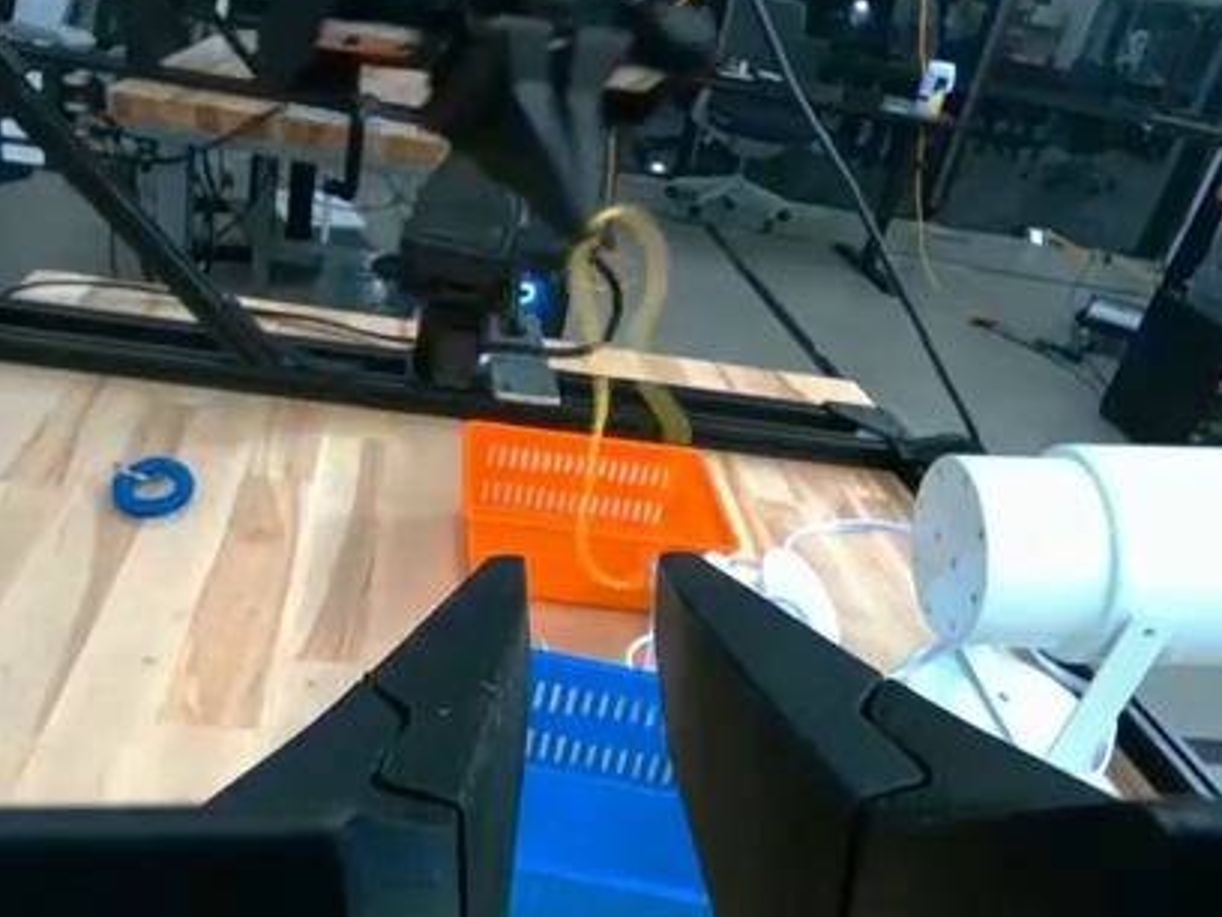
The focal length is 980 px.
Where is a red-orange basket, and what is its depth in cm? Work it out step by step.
Pixel: (660, 513)
Endpoints: (462, 504), (735, 538)
Size in the image = √((735 - 462)² + (538 - 504)²) = 275 px
Actual size ≈ 16.6 cm
Distance from the camera = focal length · actual size / size in the image = 980 · 16.6 / 275 = 59.2 cm
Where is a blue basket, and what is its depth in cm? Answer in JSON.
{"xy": [606, 882], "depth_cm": 32.3}
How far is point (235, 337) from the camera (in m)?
0.708
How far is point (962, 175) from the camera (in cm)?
418.9
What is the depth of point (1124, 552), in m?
0.424
